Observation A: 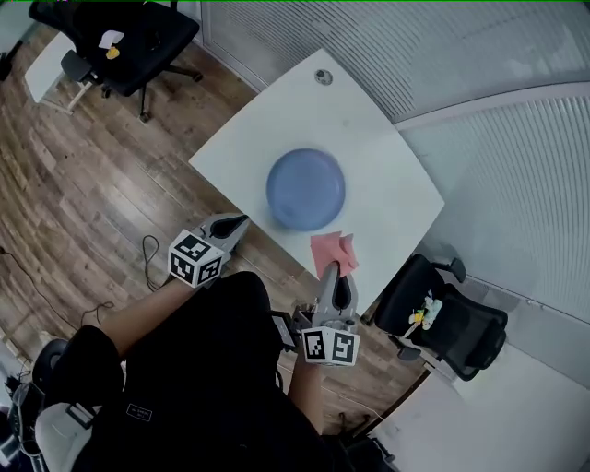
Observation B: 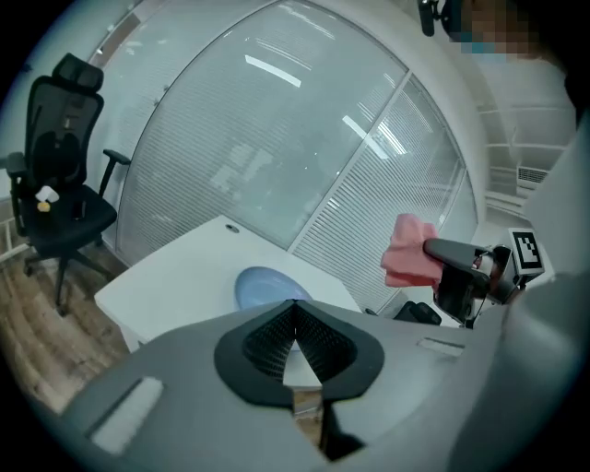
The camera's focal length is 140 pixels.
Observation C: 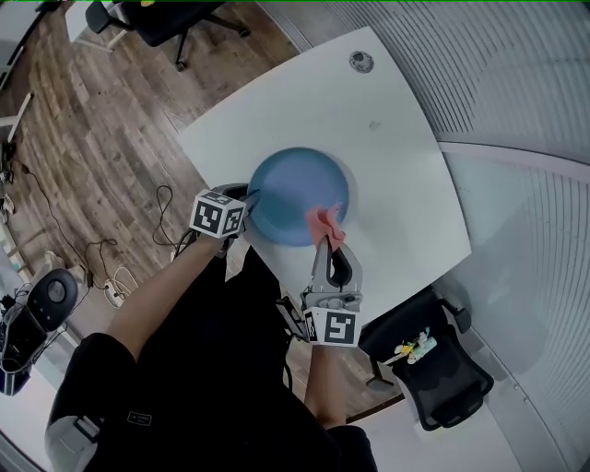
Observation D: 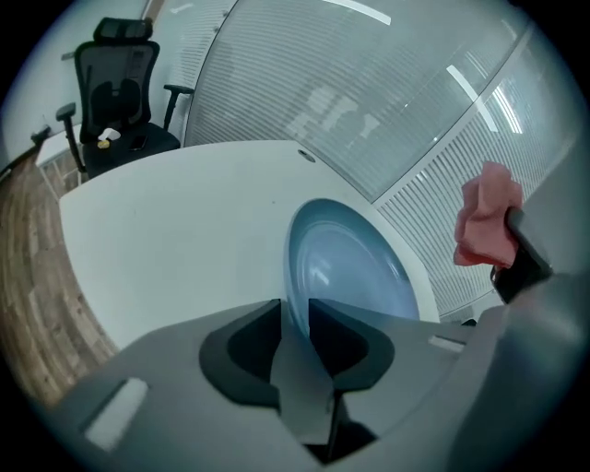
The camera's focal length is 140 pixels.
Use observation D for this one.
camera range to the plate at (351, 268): 173 millimeters.
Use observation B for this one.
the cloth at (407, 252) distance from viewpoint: 174 millimeters.
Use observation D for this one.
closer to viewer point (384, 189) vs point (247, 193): Point (247, 193).
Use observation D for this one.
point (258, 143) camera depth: 287 millimeters.
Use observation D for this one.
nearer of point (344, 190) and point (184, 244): Point (184, 244).
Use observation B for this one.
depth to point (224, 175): 602 millimeters.
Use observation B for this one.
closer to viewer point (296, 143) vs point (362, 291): Point (296, 143).
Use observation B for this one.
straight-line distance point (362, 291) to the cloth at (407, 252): 953 millimeters.
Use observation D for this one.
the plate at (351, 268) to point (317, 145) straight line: 490 millimeters.
